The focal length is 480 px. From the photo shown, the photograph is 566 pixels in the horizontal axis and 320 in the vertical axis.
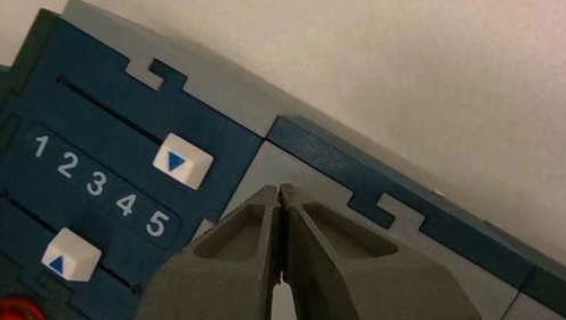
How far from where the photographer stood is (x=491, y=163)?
24.7cm

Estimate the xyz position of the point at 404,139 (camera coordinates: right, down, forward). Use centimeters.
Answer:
(6.2, -1.1, 25.3)

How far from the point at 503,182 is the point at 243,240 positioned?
0.188 m

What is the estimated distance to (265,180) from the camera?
17.9 cm

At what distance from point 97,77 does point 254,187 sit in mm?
77

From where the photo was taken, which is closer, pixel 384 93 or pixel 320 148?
pixel 320 148

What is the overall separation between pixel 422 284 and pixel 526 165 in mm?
191

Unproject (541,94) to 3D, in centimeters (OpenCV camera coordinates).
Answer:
(12.6, -3.3, 24.1)

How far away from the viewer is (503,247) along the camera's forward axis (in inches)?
6.67

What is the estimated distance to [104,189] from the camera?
0.189 meters

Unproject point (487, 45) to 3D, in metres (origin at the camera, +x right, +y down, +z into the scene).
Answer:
(0.102, -0.058, 0.243)

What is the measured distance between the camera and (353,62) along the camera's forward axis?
0.254 m

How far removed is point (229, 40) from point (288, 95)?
46 mm

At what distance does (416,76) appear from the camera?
0.250m

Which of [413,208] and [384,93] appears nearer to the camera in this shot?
[413,208]

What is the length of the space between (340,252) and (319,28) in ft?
0.604

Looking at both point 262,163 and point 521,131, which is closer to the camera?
point 262,163

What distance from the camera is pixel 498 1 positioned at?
240mm

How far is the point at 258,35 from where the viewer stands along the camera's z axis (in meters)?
0.262

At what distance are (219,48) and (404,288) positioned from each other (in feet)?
0.695

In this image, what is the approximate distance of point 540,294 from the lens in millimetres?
169
